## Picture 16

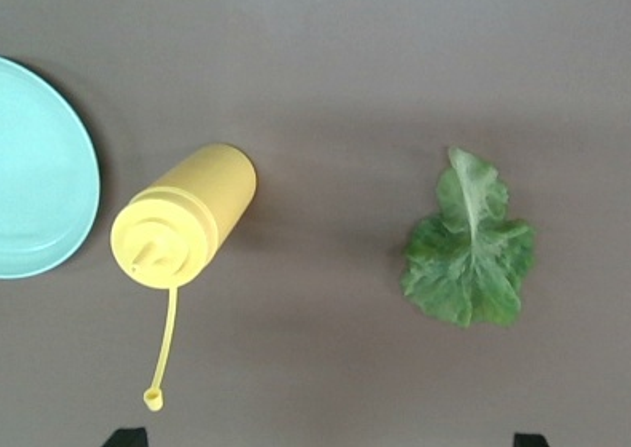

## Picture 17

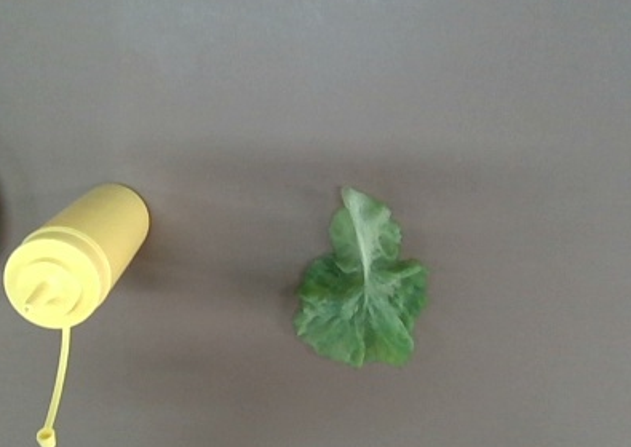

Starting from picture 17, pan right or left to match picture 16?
left
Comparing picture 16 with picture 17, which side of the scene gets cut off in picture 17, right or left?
left
